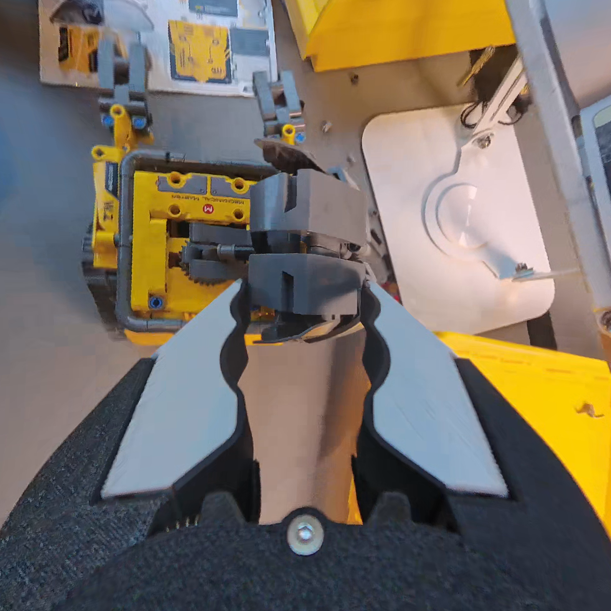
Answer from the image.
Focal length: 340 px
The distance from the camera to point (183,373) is nine centimetres.
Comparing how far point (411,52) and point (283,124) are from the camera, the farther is point (411,52).
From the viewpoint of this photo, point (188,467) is six centimetres away.
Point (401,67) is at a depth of thirty-four centimetres.
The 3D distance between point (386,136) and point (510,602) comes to thirty-five centimetres.
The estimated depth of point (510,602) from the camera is four centimetres.
